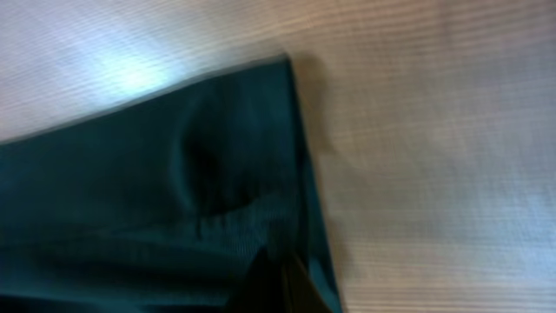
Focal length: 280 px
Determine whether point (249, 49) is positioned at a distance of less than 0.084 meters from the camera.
No
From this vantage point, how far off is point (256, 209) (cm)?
17.2 centimeters
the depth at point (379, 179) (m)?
0.154 meters
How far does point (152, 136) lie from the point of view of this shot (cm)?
18.1 centimeters
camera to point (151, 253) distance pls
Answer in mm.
201 millimeters
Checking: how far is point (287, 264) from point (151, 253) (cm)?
16.1 centimeters
